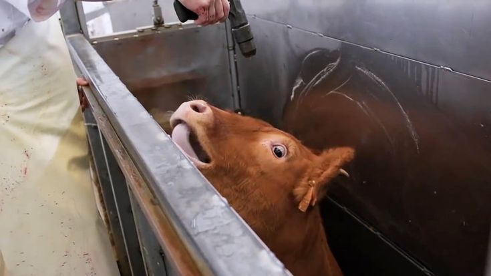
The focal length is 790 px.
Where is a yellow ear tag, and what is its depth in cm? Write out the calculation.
Position in the image: (308, 197)
Endpoints: (302, 211), (314, 181)
Apparent span = sqrt((314 - 302)**2 + (211 - 181)**2) = 32 px
Actual span ~ 7.0 cm
Depth = focal length * actual span / apparent span = 790 * 7.0 / 32 = 172.8 cm
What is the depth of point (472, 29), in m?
1.575
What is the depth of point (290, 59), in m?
2.283
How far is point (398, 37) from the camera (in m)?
1.765
